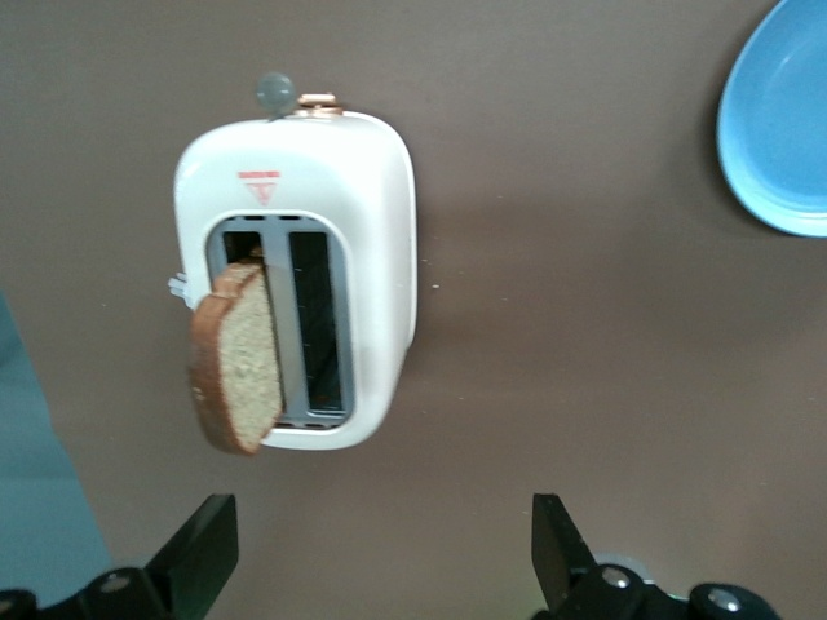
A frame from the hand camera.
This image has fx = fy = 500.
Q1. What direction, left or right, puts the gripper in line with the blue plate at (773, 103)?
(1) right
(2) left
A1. 1

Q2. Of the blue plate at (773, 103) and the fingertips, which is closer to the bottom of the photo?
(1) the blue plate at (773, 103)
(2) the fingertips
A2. 2

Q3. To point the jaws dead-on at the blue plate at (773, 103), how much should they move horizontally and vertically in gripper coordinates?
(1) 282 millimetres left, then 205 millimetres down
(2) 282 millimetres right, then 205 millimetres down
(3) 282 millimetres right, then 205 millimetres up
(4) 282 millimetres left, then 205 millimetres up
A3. 3

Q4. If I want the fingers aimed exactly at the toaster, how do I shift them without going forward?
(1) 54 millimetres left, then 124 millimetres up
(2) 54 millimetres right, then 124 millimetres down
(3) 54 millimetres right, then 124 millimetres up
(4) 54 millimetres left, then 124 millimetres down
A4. 1

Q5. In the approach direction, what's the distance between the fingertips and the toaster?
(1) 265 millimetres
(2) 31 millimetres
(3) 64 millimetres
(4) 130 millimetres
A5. 4

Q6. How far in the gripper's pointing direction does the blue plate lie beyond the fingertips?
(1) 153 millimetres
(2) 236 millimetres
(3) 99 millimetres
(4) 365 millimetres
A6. 2

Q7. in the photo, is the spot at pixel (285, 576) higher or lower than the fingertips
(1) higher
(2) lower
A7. 2

